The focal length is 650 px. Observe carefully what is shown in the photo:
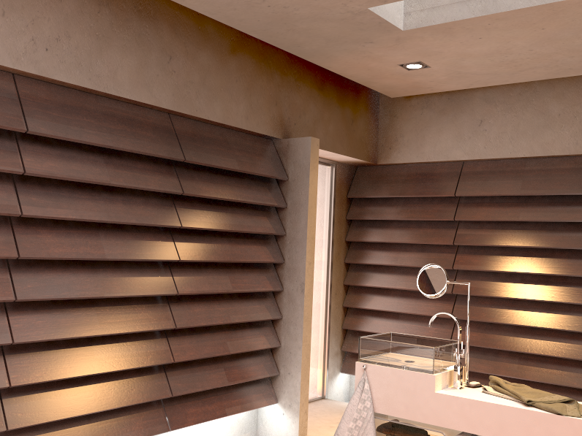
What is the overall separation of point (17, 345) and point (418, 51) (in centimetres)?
283

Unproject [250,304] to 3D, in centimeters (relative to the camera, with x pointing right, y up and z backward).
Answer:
(-27, -56, -422)

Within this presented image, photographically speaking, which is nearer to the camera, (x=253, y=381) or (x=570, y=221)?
(x=253, y=381)

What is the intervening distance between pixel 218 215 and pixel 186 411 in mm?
1169

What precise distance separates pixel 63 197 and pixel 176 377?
1.25 m

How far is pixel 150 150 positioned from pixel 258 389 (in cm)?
180

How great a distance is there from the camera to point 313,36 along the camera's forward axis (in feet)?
12.6

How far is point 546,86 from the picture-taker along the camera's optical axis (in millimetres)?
4808

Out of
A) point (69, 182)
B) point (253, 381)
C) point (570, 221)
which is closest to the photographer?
point (69, 182)

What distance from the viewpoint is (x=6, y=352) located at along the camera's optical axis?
2.89 m

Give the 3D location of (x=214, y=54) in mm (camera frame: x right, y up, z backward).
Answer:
(-470, 1007, -3964)

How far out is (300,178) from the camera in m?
4.40

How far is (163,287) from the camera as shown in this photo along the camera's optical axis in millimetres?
3567

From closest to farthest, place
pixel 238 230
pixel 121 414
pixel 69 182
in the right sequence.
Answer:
pixel 69 182, pixel 121 414, pixel 238 230

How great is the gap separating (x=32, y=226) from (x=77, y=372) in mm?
735

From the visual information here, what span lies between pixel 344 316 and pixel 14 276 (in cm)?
332

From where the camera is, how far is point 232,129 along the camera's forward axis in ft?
13.9

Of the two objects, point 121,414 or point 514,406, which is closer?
point 514,406

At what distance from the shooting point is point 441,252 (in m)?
5.20

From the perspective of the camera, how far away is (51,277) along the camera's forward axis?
3.04 meters

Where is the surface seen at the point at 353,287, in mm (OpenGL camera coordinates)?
(543, -605, -5680)

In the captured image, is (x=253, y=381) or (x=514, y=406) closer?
(x=514, y=406)

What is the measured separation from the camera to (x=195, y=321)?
12.3 ft
